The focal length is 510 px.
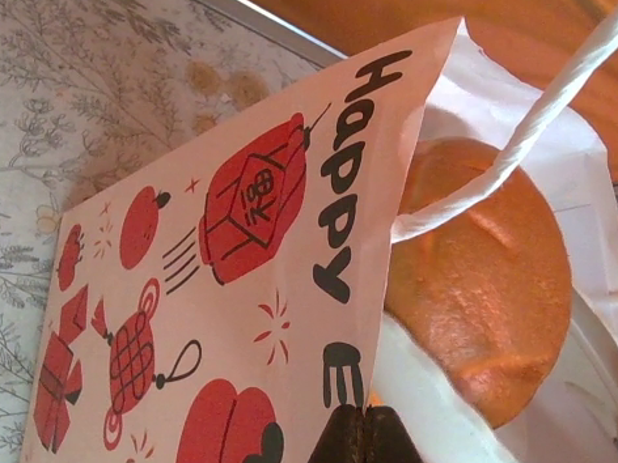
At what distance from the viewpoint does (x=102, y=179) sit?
1.119 feet

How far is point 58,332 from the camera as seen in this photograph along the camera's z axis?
27.5 cm

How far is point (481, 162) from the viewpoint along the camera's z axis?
144mm

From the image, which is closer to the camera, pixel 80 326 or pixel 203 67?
pixel 80 326

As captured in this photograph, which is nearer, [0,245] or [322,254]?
[322,254]

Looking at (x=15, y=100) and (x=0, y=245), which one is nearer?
(x=0, y=245)

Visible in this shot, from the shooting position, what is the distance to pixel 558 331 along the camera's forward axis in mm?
142

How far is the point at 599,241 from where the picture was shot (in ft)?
0.62

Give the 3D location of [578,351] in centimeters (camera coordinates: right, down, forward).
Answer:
(10.3, 4.6, 18.6)

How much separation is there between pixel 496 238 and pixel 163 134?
291 millimetres

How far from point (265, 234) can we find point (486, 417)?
3.14 inches

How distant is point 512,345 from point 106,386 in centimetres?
16.1

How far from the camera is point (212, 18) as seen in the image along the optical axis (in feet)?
1.39

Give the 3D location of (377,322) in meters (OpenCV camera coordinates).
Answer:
(0.015, 0.019, 0.108)

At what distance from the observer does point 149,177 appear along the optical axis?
23.4cm

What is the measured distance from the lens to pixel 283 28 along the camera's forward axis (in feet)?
1.56

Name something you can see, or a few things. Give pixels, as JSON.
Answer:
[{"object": "string handle", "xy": [549, 103]}]

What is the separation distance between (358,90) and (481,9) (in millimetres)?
402
